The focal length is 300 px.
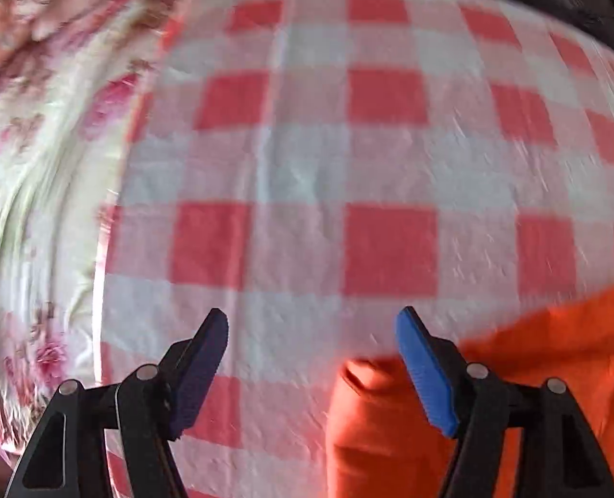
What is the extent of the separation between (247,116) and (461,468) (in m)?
0.219

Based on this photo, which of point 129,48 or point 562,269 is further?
point 129,48

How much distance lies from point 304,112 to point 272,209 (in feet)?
0.239

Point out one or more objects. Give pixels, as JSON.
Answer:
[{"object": "pants", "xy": [578, 378]}, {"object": "floral bedspread", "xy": [41, 191]}]

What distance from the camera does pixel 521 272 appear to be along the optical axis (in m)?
0.153

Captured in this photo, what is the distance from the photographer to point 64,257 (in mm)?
350

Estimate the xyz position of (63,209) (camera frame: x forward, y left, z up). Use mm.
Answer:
(363, 405, 62)

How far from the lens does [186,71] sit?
212 millimetres

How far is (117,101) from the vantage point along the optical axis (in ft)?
1.253

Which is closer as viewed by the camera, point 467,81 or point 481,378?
point 481,378

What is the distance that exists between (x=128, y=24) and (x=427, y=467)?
853mm

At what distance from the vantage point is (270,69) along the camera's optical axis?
0.199 meters

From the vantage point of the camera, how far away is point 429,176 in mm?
170

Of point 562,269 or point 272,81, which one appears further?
point 272,81

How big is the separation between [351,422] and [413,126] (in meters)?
0.185

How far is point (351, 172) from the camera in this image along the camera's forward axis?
17.7 cm

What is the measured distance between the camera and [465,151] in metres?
0.169

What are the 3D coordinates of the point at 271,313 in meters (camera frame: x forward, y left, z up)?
(0.171, 0.021, -0.038)
